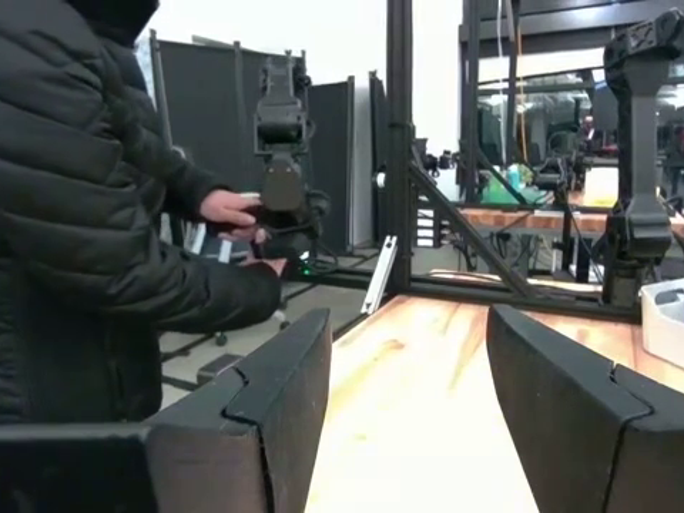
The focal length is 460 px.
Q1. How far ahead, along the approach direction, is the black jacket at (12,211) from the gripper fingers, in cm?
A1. 29.7 centimetres

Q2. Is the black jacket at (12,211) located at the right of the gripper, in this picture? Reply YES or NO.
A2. NO

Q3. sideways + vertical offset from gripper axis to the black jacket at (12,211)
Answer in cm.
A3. 33.3 centimetres to the left / 5.1 centimetres down

